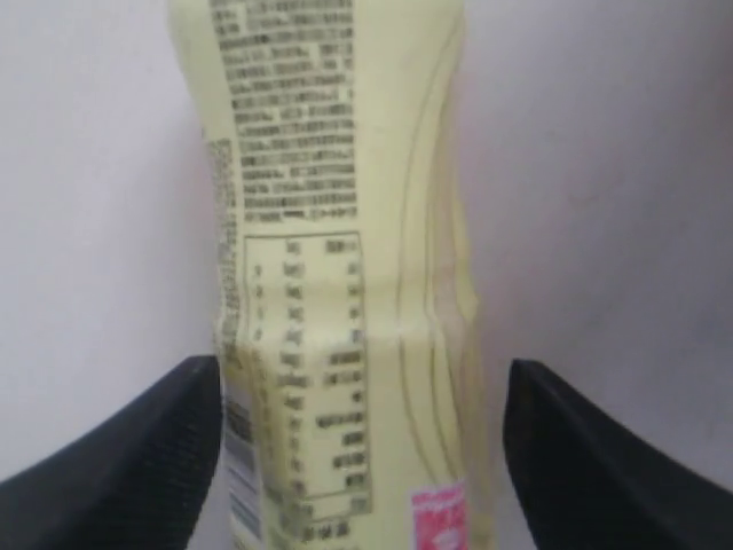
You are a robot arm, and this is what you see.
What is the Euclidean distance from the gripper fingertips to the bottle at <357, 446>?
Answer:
1.9 centimeters
